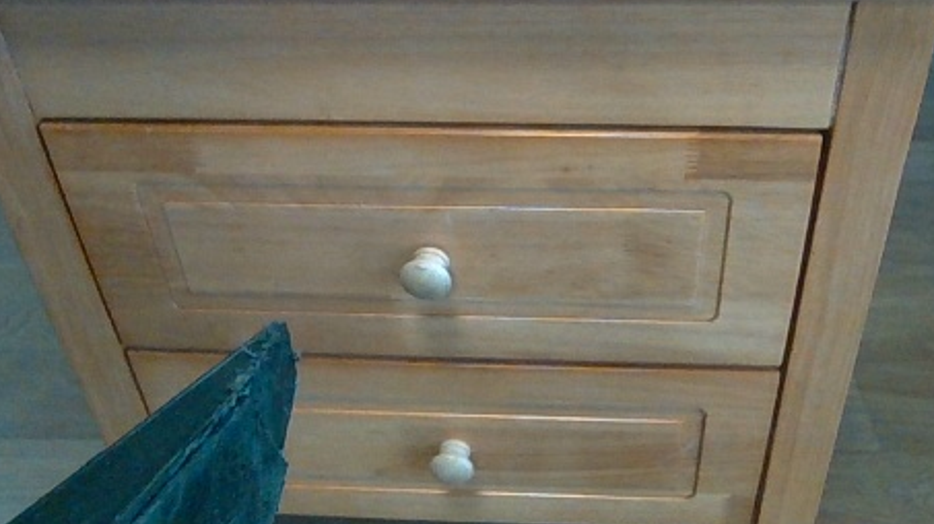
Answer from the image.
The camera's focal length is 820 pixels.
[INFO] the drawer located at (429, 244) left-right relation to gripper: left
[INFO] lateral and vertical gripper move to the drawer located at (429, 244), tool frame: left by 3 in; down by 7 in
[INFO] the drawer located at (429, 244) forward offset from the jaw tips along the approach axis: 10 in
